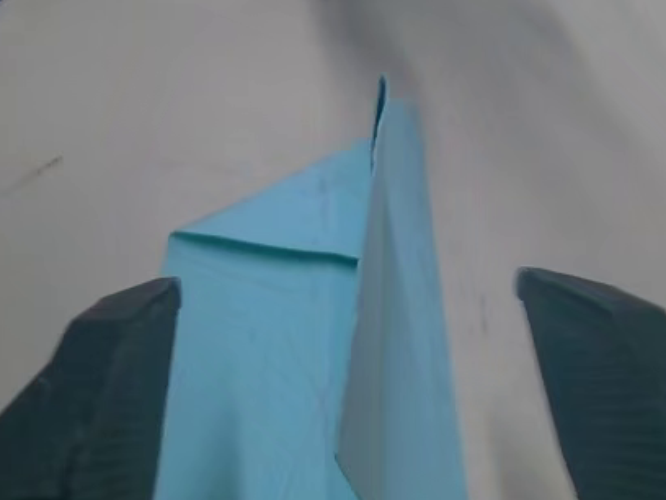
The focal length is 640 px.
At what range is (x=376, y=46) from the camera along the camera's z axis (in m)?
0.236

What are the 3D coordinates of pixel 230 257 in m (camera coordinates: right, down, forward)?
(-0.027, 0.002, 0.166)

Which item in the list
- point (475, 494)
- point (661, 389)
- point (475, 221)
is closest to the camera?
point (661, 389)

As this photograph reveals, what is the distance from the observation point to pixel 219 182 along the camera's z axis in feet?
0.605

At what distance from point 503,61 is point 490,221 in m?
0.085

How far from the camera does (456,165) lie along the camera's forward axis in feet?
0.654

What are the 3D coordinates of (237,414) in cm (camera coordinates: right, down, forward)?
(-2.1, 3.6, 14.0)

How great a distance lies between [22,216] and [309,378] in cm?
9.1

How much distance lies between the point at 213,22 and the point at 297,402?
0.156 m

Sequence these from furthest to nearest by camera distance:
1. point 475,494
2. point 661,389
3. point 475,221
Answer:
point 475,221 > point 475,494 > point 661,389

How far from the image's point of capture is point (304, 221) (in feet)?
0.579

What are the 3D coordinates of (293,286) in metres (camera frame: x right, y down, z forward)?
(-0.010, 0.009, 0.162)

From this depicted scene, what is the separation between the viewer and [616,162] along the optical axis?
0.212 meters

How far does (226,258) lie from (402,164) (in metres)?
0.063

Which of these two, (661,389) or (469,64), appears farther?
(469,64)

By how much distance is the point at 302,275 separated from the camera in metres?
0.165

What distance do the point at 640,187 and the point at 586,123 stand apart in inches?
1.23

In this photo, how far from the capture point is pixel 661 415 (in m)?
0.069

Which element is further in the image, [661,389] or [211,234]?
[211,234]

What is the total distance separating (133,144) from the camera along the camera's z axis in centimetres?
19.1

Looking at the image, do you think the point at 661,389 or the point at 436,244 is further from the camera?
the point at 436,244

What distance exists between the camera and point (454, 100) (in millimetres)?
221

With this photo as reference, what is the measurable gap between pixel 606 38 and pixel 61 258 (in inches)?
8.90
